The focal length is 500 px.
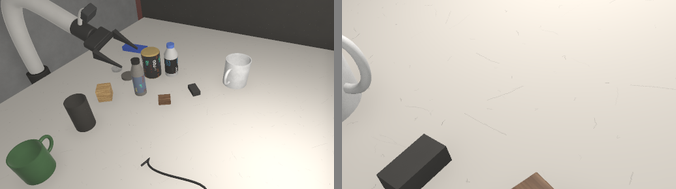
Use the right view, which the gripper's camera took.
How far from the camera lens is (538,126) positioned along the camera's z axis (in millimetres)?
420

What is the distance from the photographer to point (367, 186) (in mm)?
409

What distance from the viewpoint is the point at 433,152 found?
398mm

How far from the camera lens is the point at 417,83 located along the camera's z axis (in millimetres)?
504

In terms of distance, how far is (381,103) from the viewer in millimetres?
492

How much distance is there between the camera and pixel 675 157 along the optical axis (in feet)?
1.199

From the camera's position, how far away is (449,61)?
52.2 cm

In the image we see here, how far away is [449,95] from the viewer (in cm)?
47.8

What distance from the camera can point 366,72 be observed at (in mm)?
455
